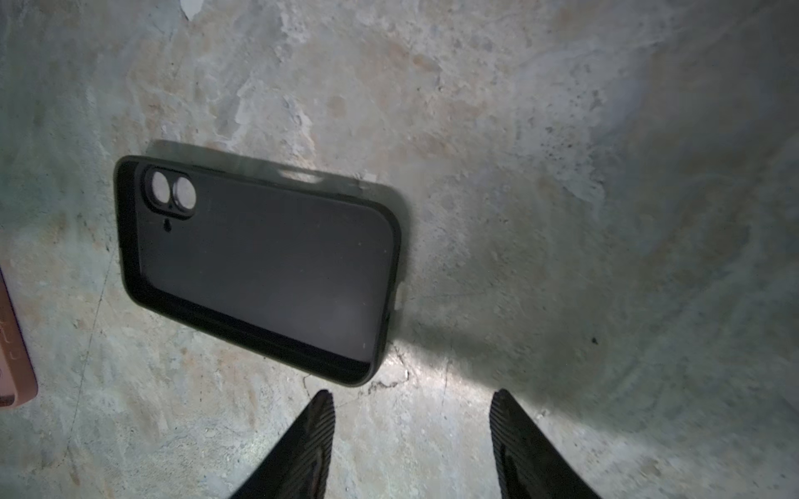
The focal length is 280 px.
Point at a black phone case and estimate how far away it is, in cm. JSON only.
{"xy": [270, 267], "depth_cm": 13.3}
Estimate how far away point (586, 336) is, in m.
0.099
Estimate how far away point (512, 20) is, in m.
0.093
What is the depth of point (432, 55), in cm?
10.2
